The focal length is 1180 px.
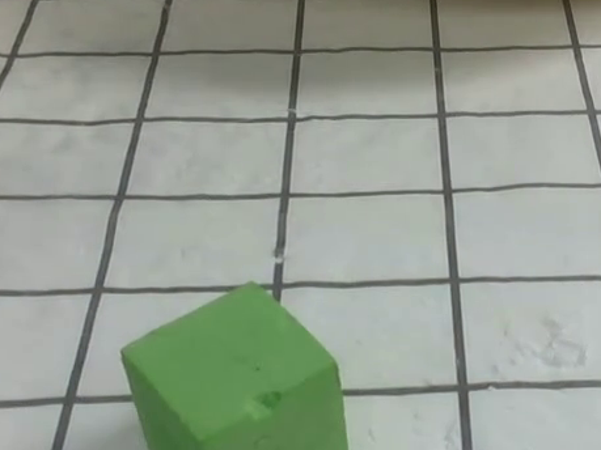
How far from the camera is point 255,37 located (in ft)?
1.393

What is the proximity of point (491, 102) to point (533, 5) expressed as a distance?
63 mm

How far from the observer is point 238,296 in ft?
0.883

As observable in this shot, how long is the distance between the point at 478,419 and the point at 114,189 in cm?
13.9

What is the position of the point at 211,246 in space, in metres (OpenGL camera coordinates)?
(-0.025, -0.006, -0.339)

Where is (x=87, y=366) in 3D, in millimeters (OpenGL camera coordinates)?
(-54, -36, -306)

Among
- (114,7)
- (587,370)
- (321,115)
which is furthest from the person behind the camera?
(114,7)

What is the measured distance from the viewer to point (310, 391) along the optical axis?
0.820 ft

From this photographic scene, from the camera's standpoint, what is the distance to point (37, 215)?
1.164 ft

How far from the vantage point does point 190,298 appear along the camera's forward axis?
1.060 feet

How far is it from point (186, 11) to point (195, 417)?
9.13 inches

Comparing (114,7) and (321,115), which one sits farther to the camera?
(114,7)

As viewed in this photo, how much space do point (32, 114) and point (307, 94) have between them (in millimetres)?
88

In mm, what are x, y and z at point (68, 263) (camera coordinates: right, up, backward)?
(-64, -11, -337)

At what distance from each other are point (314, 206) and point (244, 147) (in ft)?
0.123

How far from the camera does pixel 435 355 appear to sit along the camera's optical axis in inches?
11.82

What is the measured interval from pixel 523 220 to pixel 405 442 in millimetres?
90

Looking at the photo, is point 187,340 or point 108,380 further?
point 108,380

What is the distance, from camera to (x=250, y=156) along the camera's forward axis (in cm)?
37.1

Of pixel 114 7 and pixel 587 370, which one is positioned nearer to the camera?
pixel 587 370

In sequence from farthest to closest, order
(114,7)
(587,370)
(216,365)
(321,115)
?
(114,7), (321,115), (587,370), (216,365)

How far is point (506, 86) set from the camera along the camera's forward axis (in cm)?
39.2

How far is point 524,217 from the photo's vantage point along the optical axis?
0.339 metres
